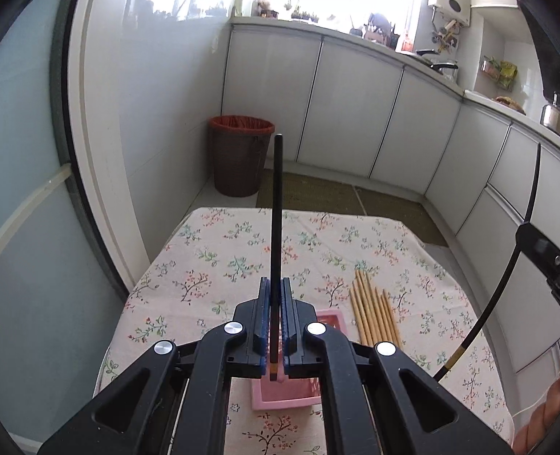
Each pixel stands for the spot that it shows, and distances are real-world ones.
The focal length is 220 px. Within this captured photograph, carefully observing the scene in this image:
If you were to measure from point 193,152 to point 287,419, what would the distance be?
0.812 meters

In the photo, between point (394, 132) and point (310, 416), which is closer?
point (310, 416)

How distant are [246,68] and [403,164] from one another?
3.032ft

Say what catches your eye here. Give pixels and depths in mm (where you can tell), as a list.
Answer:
- long black chopstick (277, 210)
- pink plastic basket (282, 394): 190 mm
- floral-clothed counter (218, 261): 323 mm

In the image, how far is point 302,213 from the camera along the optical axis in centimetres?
43.2

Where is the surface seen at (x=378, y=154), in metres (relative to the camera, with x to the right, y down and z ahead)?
(0.506, -0.375, 1.034)

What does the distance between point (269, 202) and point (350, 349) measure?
878 millimetres

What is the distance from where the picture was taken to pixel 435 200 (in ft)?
3.449

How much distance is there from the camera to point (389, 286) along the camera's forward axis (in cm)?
33.8

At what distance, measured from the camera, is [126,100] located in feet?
0.991

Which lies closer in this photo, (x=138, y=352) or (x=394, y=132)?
(x=138, y=352)

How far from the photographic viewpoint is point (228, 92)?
88.3 centimetres

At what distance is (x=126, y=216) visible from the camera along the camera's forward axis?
0.248 metres

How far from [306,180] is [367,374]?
1100 mm

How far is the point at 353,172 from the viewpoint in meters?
1.120

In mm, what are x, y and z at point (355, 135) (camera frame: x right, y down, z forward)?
(366, -447, 985)

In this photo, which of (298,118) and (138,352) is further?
(298,118)

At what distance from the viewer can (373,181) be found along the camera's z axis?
45.15 inches
